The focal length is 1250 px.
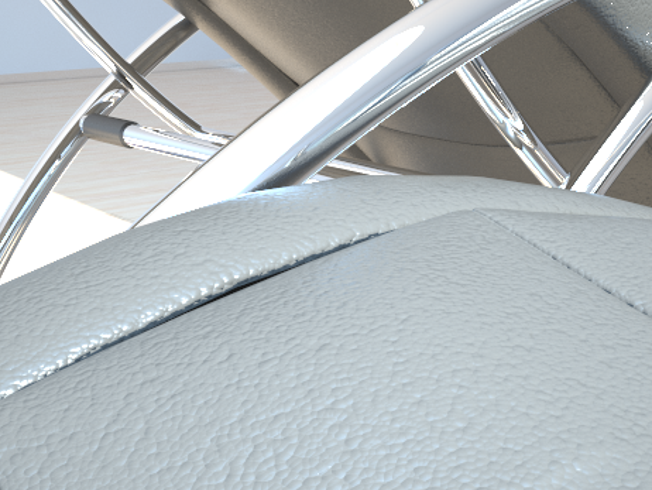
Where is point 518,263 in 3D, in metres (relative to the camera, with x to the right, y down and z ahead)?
(0.06, 0.01, 0.39)

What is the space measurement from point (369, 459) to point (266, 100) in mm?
4919

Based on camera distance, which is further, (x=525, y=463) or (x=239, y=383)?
(x=239, y=383)

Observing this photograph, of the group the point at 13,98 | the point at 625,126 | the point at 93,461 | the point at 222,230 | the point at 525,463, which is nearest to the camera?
the point at 525,463

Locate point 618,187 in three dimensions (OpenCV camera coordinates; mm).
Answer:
(301, -60, 1277)

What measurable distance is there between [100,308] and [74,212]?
276cm

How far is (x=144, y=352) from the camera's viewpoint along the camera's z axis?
34 cm

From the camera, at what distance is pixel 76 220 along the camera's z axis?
9.77 ft

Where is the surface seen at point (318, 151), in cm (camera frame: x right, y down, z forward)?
(0, -4, 52)

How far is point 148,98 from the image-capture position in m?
1.51

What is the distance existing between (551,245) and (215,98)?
193 inches

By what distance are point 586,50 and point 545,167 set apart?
0.38 feet

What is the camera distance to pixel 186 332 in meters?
0.35

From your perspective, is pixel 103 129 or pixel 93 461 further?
pixel 103 129

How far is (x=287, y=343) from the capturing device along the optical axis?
1.08 ft

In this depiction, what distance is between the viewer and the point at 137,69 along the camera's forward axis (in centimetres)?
156

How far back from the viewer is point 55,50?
19.5ft

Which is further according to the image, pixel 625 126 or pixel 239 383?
pixel 625 126

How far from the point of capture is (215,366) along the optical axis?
33 cm

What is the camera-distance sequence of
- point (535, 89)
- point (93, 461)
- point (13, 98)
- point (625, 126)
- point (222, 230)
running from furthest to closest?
point (13, 98), point (535, 89), point (625, 126), point (222, 230), point (93, 461)

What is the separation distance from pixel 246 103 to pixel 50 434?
4800 mm

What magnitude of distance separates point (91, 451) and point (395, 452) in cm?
8

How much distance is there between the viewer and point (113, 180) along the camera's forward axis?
11.4 ft
